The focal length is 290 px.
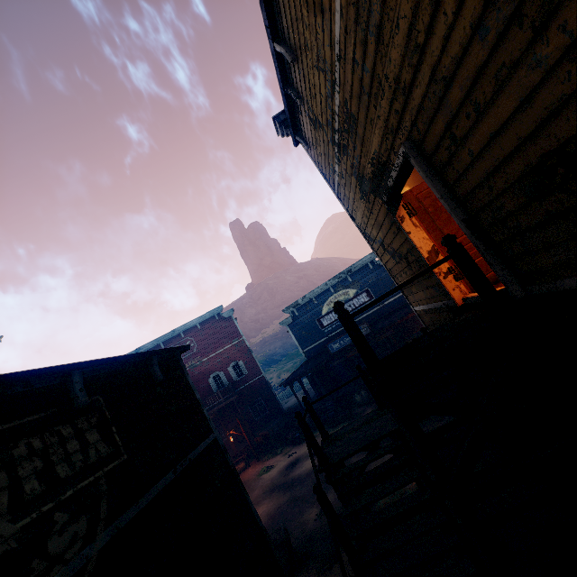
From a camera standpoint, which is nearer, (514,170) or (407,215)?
(514,170)

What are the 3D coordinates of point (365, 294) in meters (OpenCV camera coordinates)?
(6.14, 0.47, 22.97)

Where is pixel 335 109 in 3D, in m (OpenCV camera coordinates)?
(0.86, -3.25, 5.23)

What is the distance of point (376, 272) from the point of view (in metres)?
22.8

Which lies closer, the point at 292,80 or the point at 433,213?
the point at 433,213

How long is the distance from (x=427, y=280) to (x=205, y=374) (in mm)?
25013

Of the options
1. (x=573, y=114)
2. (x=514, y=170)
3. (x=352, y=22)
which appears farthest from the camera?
(x=352, y=22)

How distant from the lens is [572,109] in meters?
1.87

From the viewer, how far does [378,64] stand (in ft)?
11.3

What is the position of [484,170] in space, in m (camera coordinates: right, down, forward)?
(1.93, -1.16, 2.84)

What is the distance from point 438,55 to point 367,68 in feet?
4.47

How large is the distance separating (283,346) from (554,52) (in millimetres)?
64228

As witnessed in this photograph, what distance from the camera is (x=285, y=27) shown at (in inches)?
207

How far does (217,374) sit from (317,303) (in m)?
11.9

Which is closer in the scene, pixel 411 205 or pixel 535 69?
pixel 535 69

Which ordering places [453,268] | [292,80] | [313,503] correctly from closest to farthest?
[453,268]
[292,80]
[313,503]

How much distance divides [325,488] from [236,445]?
15.2 m

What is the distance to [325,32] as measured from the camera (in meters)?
4.10

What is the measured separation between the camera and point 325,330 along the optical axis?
78.4ft

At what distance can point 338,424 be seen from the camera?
18.6 metres

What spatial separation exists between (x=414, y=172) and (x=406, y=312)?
13.7 metres

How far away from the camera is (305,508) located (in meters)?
11.7

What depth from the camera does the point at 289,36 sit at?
532 cm
